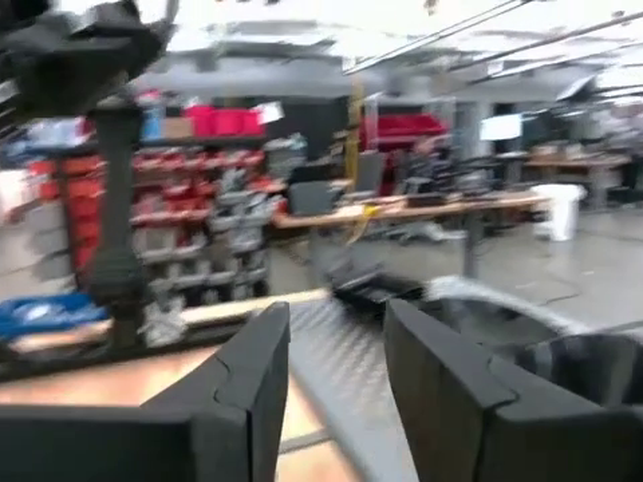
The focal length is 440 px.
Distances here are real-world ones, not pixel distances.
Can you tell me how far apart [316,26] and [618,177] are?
13.294ft

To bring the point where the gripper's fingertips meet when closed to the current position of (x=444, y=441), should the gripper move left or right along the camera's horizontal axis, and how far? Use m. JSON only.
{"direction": "right", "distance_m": 0.018}

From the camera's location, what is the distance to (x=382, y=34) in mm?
5010

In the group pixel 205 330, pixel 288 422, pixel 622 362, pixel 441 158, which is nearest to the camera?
pixel 622 362

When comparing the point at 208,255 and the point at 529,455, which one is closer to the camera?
the point at 529,455

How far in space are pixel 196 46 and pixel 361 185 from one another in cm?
277.2

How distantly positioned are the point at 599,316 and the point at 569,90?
12.169ft

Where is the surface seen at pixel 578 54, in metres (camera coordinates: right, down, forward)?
(2.979, -2.181, 5.259)

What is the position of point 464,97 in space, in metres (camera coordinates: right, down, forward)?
(1.687, -1.717, 5.301)

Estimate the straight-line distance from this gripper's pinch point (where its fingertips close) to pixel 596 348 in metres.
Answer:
0.195

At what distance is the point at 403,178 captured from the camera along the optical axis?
4.076 meters

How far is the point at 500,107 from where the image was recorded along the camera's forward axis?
5.376m

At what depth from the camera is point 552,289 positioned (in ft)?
10.577

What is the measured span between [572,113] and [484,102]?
1.053 meters

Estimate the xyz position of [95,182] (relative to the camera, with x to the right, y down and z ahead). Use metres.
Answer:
(-1.254, -0.324, 2.322)

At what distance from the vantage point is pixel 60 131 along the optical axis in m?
2.320

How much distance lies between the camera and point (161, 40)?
31.5 centimetres

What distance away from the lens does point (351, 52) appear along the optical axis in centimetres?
506.0

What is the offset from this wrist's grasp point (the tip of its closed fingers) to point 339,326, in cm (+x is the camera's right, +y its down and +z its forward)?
(1.1, 5.1, 24.8)

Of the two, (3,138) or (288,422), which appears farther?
(288,422)

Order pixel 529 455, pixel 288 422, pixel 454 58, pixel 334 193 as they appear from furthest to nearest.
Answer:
1. pixel 454 58
2. pixel 334 193
3. pixel 288 422
4. pixel 529 455

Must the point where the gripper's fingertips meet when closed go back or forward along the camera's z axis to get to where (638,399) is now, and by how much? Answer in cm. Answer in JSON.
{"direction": "forward", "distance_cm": 10.0}

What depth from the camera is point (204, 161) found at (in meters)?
2.154

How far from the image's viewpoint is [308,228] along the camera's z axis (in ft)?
8.082

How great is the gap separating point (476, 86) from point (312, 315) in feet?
18.385

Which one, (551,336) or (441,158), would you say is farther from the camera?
(441,158)

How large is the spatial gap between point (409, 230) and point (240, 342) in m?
4.653
